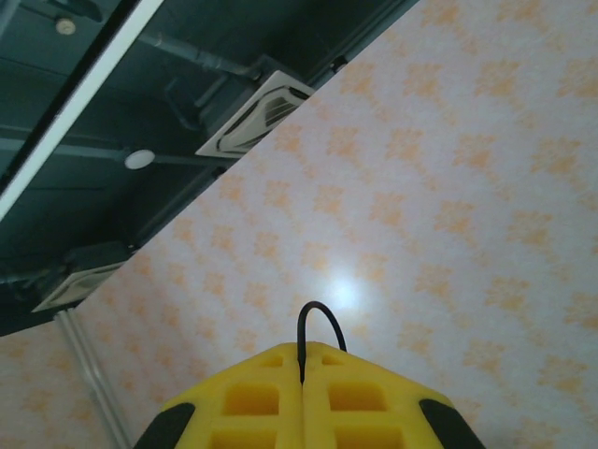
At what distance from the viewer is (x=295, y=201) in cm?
61.1

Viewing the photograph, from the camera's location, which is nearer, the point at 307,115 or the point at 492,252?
the point at 492,252

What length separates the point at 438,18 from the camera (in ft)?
1.618

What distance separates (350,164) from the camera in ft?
1.854

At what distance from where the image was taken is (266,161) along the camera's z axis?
62.8 centimetres

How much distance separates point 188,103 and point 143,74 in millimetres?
366

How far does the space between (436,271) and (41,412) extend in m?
0.828

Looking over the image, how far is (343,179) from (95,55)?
47.91 inches

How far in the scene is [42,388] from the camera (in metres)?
0.764

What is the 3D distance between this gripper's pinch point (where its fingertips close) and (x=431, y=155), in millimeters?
475

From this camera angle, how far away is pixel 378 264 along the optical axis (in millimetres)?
560

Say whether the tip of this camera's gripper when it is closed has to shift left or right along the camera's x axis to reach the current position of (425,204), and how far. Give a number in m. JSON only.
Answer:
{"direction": "right", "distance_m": 0.176}

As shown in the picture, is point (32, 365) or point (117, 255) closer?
point (32, 365)

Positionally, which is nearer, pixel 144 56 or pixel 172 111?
pixel 144 56

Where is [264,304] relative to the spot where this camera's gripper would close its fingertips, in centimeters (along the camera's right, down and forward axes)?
(-6.8, 11.3, 56.0)

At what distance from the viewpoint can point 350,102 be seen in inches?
21.92

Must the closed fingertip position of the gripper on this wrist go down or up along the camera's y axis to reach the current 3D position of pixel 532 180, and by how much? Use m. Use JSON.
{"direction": "up", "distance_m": 0.088}

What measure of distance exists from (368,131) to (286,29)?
2.239 meters

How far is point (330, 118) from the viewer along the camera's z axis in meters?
0.573

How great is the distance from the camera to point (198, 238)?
70.4cm

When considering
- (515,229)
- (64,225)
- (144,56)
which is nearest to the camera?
(515,229)

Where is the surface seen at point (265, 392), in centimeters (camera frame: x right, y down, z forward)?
(-0.7, 3.4, 7.1)

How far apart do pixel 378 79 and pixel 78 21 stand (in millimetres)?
1890

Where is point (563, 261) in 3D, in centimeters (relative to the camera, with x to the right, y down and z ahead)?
(33.0, 5.1, 45.7)

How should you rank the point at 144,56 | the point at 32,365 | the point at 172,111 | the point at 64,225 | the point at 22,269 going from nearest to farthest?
the point at 32,365 < the point at 144,56 < the point at 172,111 < the point at 22,269 < the point at 64,225

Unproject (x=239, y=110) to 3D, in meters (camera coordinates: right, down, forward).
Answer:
(-0.367, -0.642, 2.120)

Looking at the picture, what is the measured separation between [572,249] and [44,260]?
11.693 feet
